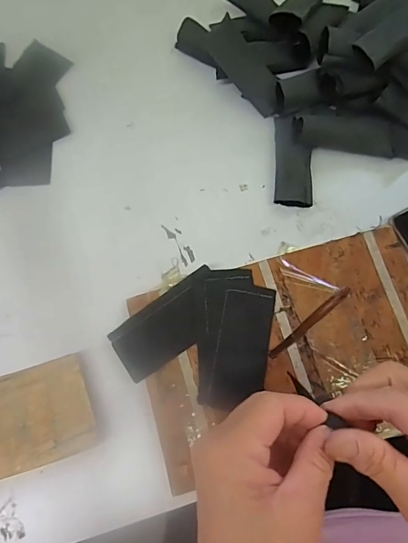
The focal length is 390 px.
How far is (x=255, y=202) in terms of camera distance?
16.47 inches

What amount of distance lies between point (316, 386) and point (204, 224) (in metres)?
0.193

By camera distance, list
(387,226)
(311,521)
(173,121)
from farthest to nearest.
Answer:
(173,121) > (387,226) > (311,521)

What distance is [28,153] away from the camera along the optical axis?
0.439m

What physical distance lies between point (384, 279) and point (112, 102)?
35.6cm

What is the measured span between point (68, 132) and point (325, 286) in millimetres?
330

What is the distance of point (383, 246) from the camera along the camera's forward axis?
389 millimetres

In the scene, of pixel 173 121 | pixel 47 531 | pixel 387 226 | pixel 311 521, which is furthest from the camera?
pixel 173 121

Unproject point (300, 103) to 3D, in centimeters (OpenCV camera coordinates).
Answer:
(10.1, -17.7, 41.2)

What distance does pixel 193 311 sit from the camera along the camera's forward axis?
0.372m

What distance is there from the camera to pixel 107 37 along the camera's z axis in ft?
1.560

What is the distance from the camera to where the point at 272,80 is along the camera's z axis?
0.418 m

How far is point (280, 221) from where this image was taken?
0.411 meters

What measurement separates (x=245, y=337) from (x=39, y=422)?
0.198 metres

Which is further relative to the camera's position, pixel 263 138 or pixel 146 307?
pixel 263 138

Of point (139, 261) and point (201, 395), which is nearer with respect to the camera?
point (201, 395)

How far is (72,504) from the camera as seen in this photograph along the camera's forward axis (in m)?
0.340

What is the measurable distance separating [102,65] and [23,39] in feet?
0.365

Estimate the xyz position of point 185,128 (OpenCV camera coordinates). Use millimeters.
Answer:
(-20, -161, 442)

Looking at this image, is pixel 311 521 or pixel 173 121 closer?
pixel 311 521

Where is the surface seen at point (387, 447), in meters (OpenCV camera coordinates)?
(0.093, 0.089, 0.200)

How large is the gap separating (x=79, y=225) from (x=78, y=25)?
265 mm

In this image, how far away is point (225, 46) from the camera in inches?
16.46
